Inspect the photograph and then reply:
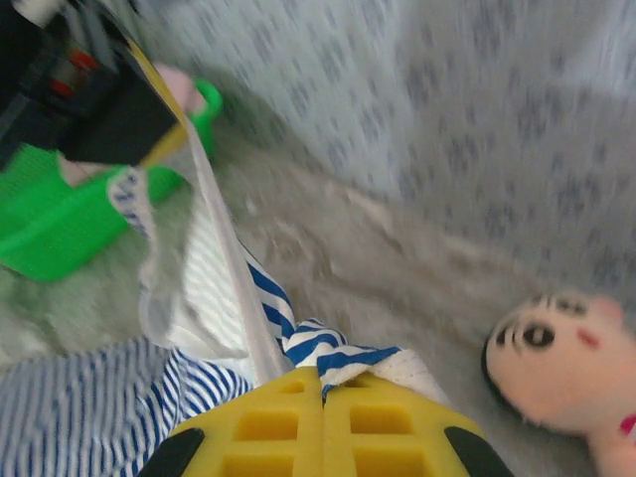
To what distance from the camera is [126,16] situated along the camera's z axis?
2.124 ft

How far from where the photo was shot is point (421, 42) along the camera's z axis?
0.369 m

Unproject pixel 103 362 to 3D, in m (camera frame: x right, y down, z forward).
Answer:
(-0.216, 0.124, 0.386)

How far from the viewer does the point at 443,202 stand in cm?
46.8

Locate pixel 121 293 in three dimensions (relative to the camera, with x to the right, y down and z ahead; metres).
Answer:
(-0.228, 0.063, 0.444)

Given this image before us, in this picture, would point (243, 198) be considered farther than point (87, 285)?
Yes

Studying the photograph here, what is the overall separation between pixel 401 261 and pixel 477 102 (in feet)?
0.603

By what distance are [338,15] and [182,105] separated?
0.829 feet

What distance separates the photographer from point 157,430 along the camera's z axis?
1.102ft

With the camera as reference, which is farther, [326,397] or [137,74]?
[137,74]

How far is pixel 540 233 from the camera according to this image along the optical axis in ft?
1.336

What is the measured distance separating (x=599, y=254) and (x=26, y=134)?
45.6 cm

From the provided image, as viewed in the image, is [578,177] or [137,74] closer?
[137,74]

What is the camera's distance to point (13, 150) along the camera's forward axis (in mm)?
152

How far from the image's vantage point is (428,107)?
1.332 ft

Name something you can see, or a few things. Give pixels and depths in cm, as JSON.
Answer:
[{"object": "small pink doll", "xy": [556, 358], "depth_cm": 26.4}]

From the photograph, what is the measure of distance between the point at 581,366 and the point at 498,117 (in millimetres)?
227

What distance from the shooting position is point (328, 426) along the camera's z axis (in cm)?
6.4
